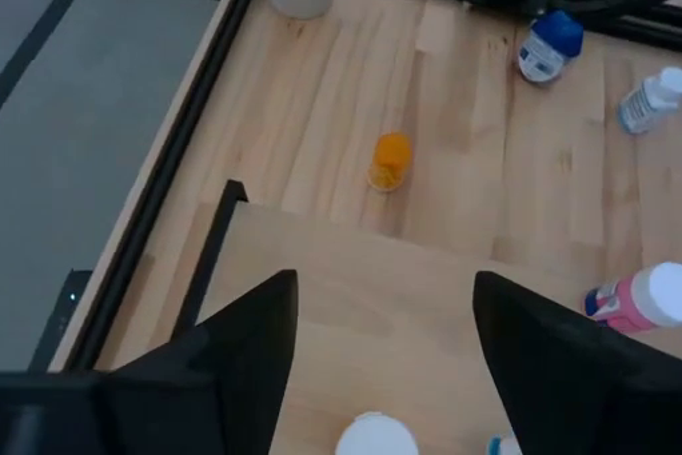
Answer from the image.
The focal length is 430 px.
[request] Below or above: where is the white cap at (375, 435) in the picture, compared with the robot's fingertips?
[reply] In the picture, the white cap at (375, 435) is below the robot's fingertips.
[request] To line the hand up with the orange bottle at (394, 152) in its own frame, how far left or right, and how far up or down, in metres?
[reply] Move the gripper 0.033 m right and 0.038 m down.
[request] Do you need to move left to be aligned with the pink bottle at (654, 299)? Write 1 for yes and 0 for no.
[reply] 0
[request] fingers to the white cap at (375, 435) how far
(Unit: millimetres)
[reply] It measures 156 mm.
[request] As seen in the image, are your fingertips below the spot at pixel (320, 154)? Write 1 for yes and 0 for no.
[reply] 1.
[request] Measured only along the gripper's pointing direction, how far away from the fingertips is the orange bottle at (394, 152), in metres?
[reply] The orange bottle at (394, 152): 0.372 m.
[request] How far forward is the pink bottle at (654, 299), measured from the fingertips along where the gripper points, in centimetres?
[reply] That'd be 14.0 cm.
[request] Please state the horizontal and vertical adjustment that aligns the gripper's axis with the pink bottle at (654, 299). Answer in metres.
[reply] The in-plane displacement from the gripper axis to the pink bottle at (654, 299) amounts to 0.179 m right and 0.085 m down.
